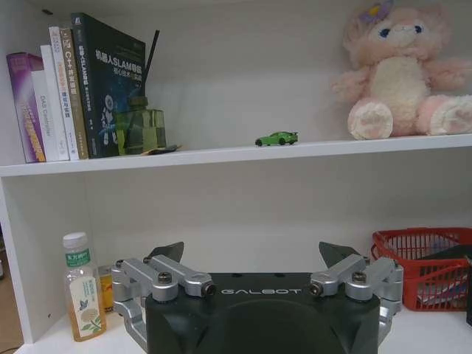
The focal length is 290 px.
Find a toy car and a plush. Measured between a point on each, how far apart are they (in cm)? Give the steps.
Toy car: at (276, 139), depth ≈ 52.5 cm
Plush: at (398, 77), depth ≈ 53.8 cm
Offset across the image ≈ 25.9 cm
Depth offset = 53.8 - 52.5 = 1.3 cm
Straight-line distance = √(offset across the image² + depth offset²) = √(25.9² + 1.3²) = 25.9 cm
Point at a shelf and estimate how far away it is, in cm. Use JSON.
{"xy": [222, 156], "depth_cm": 47.4}
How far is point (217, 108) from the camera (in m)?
0.698
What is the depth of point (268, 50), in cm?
66.8
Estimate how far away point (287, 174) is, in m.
0.710
